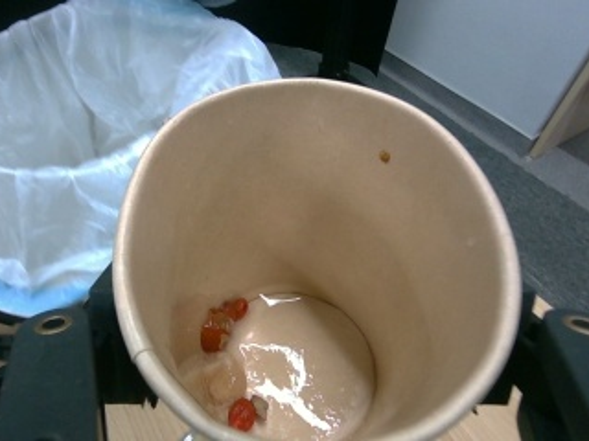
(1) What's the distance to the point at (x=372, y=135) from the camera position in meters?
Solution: 0.102 meters
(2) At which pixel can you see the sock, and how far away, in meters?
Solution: I can't tell, because I don't see any sock.
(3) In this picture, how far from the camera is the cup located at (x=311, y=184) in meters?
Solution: 0.128 meters
